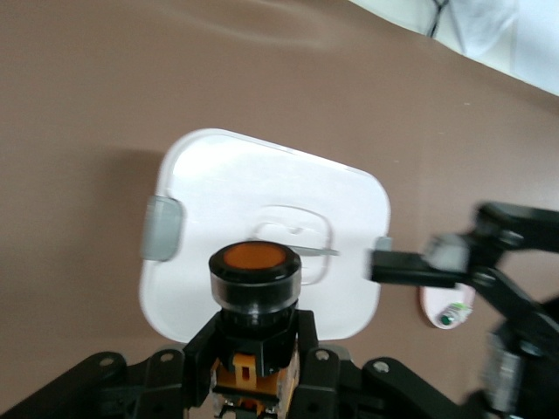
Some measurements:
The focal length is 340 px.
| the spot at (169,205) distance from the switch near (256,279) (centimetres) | 24.2 |
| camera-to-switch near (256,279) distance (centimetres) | 12.4 |
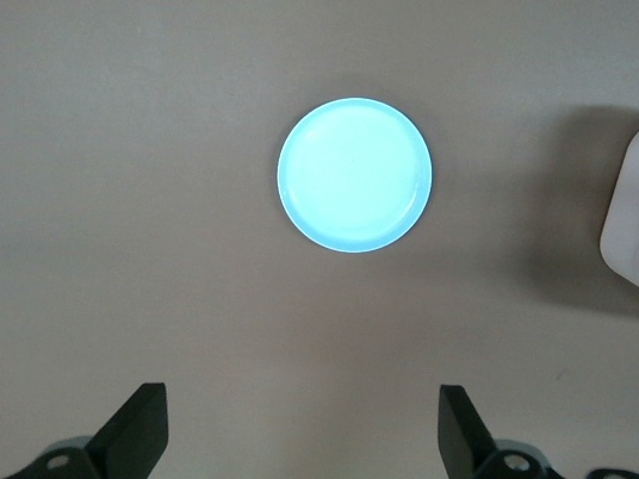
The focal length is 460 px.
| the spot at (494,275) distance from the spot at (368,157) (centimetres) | 22.4 |
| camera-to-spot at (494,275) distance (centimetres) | 59.3 |
